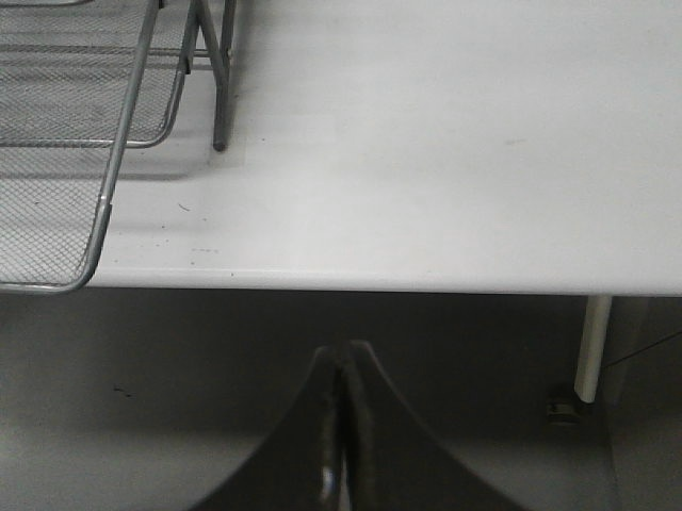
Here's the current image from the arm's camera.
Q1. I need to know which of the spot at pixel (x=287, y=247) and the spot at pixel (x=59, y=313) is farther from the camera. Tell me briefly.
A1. the spot at pixel (x=59, y=313)

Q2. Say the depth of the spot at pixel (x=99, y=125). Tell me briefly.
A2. Roughly 43.1 centimeters from the viewpoint.

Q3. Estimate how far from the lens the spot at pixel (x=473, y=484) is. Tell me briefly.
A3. 6.3 centimeters or so.

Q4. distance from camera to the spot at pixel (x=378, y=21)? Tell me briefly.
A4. It's 49.3 centimeters away.

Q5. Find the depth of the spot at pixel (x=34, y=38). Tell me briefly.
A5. Estimated at 48.4 centimeters.

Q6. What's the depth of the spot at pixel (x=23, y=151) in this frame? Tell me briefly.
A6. Estimated at 44.7 centimeters.

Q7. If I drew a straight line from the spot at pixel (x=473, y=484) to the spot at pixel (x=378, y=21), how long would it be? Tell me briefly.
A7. They're about 49.1 centimeters apart.

